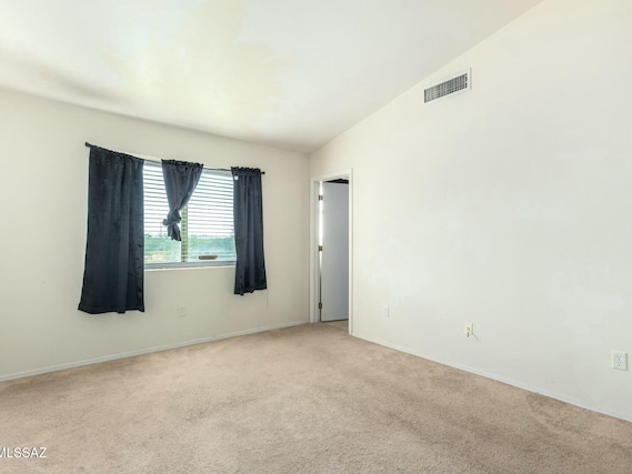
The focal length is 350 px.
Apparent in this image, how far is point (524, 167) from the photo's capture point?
2.93 meters

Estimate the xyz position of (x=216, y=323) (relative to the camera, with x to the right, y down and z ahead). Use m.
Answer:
(-1.22, 1.05, 4.23)

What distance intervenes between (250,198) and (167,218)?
3.46 ft

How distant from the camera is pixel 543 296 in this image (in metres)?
2.83

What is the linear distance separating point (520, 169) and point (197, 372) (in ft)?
10.9

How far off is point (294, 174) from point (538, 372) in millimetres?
3567

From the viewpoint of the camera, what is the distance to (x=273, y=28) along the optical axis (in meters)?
2.55

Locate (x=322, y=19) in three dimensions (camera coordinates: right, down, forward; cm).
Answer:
(5, -158, 255)

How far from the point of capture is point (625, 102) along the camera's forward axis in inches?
96.9

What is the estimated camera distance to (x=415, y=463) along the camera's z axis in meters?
1.91

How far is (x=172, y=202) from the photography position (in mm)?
3838

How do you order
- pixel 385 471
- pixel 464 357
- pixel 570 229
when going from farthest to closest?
pixel 464 357
pixel 570 229
pixel 385 471

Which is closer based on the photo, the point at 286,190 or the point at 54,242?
the point at 54,242

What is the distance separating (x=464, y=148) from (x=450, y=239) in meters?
0.86

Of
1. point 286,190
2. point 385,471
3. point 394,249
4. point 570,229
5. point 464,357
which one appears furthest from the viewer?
point 286,190

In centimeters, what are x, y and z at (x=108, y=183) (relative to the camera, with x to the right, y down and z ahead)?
(-203, -52, 337)

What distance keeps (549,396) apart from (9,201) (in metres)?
4.71

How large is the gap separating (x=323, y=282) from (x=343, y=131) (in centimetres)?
213

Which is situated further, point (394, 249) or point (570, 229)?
point (394, 249)

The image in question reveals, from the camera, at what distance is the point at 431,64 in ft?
11.2

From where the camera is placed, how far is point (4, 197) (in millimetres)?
2947

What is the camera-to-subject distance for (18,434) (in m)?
2.12

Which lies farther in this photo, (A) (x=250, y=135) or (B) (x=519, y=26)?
(A) (x=250, y=135)
